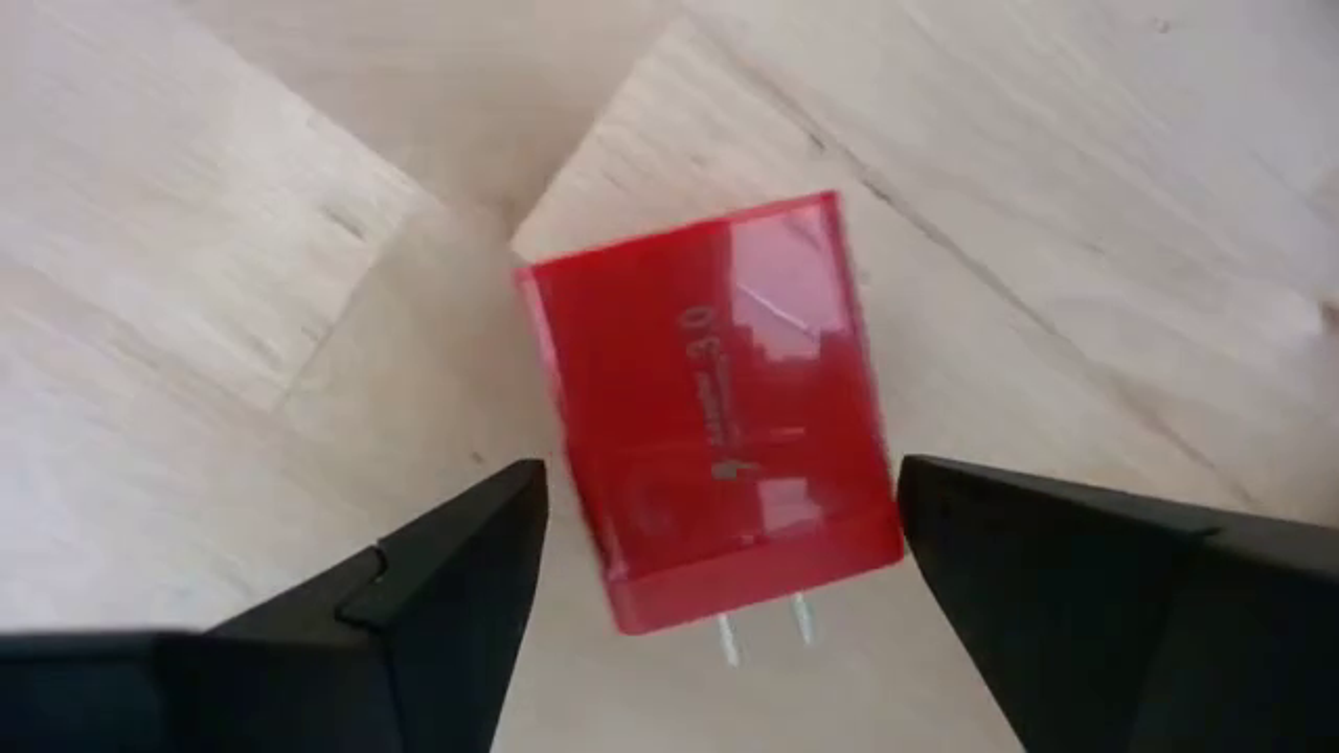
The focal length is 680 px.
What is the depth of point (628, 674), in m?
0.128
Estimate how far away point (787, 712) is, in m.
0.133
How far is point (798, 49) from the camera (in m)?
0.109
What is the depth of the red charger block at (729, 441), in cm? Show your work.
Actual size: about 5.6 cm
Opposite edges: (676, 230), (769, 597)
Size in the image = sqrt((769 - 676)^2 + (597 - 230)^2) = 379 px
Depth = focal length * actual size / size in the image = 680 * 5.6 / 379 = 10.0 cm
